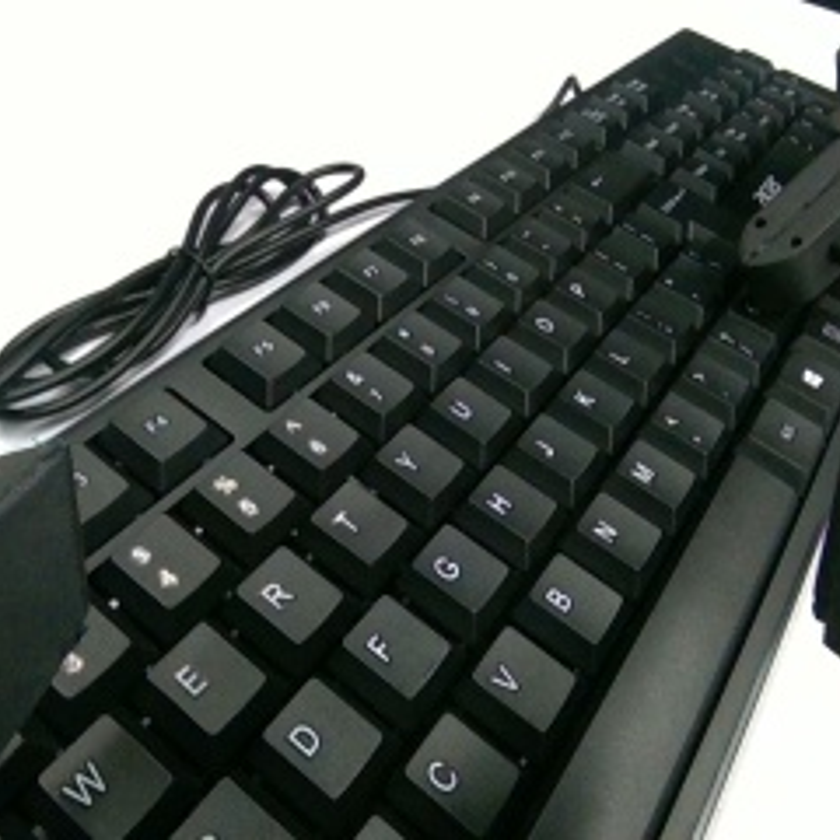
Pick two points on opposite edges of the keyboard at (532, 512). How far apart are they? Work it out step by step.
True size ≈ 13.5 cm
Edges: (158, 368), (788, 611)
Size in the image = √((788 - 158)² + (611 - 368)²) = 675 px
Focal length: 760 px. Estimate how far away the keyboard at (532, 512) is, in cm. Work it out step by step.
Distance = focal length · true size / size in the image = 760 · 13.5 / 675 = 15.2 cm
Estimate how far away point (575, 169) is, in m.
0.241
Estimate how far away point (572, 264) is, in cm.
20.8
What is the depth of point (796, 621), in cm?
16.1
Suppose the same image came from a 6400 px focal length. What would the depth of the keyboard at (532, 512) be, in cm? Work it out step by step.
Distance = focal length · true size / size in the image = 6400 · 13.5 / 675 = 128.0 cm
